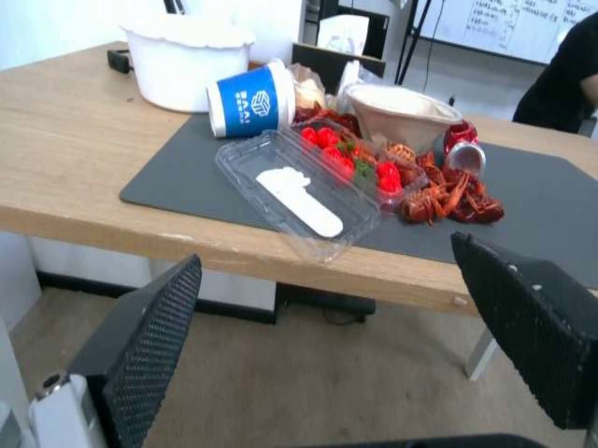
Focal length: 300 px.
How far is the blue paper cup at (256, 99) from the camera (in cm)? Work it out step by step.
Physical span ≈ 12.4 cm
Endpoints: (209, 113), (294, 89)
Span in pixels = √((294 − 209)² + (113 − 89)²) = 88 px
Depth = focal length × physical span ÷ span in pixels = 300 × 12.4 ÷ 88 = 42.3 cm
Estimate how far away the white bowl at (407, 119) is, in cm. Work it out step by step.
Physical span ≈ 14.6 cm
Endpoints: (351, 102), (445, 131)
Span in pixels = √((445 − 351)² + (131 − 102)²) = 98 px
Depth = focal length × physical span ÷ span in pixels = 300 × 14.6 ÷ 98 = 44.7 cm
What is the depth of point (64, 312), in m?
1.08
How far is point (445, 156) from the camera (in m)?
0.47
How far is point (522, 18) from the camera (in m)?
2.33
